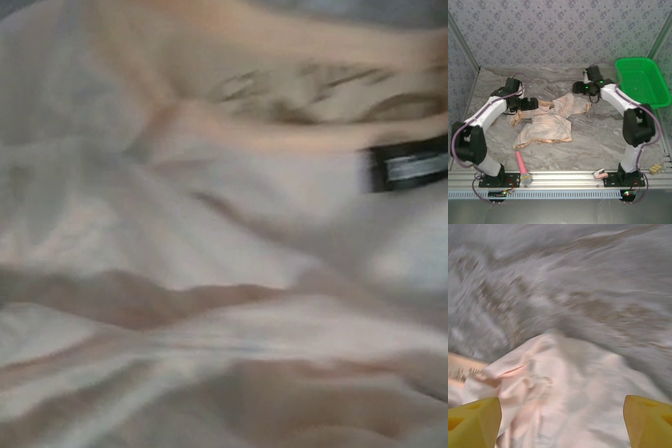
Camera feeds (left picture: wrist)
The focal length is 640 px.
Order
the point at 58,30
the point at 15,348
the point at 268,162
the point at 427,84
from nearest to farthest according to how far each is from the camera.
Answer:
the point at 15,348
the point at 58,30
the point at 268,162
the point at 427,84

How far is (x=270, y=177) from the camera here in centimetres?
21.1

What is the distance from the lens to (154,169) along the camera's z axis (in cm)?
19.5

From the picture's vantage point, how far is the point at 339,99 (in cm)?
22.1

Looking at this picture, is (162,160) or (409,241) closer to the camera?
(162,160)

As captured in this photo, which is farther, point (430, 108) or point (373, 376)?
point (430, 108)

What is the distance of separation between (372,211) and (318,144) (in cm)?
3.1

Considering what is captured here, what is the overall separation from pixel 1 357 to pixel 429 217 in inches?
6.11

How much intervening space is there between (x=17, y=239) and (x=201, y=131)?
0.222ft

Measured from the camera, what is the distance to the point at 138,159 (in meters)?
0.193

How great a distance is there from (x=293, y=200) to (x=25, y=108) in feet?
0.293

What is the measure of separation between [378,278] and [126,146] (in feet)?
0.324

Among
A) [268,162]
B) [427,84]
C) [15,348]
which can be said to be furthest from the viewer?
[427,84]

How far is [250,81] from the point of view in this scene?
0.209m

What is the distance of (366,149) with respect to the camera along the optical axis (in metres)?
0.225

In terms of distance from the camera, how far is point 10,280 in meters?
0.168

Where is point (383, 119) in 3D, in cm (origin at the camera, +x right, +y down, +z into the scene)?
(5.3, -3.5, 22.8)

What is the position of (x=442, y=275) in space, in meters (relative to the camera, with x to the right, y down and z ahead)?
(0.077, 0.019, 0.238)

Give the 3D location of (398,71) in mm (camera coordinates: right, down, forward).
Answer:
(58, -52, 230)

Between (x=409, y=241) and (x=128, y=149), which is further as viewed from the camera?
(x=409, y=241)

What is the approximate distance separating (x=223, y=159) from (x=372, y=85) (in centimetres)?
6.0

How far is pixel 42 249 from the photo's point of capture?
17.3cm

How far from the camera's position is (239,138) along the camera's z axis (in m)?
0.207
